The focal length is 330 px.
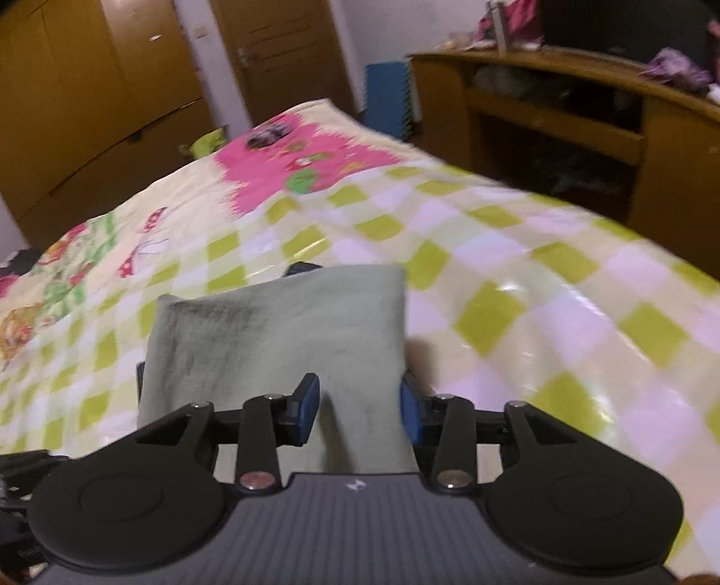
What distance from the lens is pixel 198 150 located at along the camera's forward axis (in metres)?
1.666

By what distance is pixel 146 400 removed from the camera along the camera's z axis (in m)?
0.179

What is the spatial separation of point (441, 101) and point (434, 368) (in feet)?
3.754

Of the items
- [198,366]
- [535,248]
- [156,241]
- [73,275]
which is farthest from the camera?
[73,275]

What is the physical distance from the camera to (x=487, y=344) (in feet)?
0.793

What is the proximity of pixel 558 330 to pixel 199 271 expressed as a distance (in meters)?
0.439

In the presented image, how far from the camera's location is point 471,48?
33.55 inches

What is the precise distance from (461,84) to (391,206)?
783 millimetres

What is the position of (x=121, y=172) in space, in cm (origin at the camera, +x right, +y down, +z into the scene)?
(-152.3, -84.9, 166.3)

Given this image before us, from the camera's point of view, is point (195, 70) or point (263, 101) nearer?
point (195, 70)

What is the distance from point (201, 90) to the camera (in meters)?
1.631

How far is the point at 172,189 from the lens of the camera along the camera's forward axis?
2.549 ft

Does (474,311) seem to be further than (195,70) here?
No

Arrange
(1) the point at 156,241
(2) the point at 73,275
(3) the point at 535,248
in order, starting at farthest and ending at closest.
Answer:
(2) the point at 73,275 > (1) the point at 156,241 > (3) the point at 535,248

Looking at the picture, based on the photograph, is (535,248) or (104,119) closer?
(535,248)

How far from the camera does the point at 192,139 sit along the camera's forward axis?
1.783 metres

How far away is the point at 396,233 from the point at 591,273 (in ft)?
0.786

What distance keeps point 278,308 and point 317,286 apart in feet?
0.104

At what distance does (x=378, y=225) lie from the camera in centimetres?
44.0

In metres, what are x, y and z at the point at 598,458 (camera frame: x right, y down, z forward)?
(0.053, 0.034, 0.053)

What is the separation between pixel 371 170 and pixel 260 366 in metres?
0.459

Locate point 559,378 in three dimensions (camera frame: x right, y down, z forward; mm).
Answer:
(141, 53, 196)

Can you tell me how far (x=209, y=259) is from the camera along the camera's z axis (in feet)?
1.505
